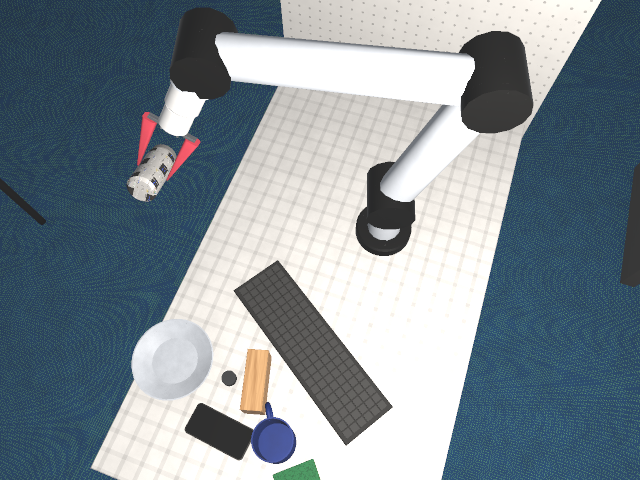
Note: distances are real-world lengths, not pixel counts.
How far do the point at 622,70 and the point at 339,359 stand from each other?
213.6 centimetres

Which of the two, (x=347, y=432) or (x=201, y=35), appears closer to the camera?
(x=201, y=35)

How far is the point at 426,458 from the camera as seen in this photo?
110.1 cm

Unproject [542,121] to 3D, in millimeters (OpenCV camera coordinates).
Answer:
(986, -525, 2315)

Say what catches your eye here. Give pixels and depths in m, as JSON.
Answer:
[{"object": "phone", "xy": [219, 431], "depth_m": 1.120}, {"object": "mug", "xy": [273, 439], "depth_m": 1.116}]

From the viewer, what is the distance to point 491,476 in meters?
1.725

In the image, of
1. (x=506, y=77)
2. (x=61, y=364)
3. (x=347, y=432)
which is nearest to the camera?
(x=506, y=77)

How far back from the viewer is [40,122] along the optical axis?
234.0cm

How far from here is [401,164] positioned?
40.25 inches

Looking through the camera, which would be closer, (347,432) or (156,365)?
(347,432)

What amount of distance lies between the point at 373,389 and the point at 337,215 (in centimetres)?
44.4

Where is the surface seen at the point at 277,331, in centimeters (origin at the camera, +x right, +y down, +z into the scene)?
(-9.8, 21.1, 120.3)

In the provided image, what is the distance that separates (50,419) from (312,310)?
118.5 centimetres

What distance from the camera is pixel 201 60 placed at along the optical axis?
0.860 m

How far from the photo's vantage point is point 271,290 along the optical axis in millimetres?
1241

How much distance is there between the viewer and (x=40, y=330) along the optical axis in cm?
194.5

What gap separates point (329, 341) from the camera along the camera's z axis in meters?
1.192

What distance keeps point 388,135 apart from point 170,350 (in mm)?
798
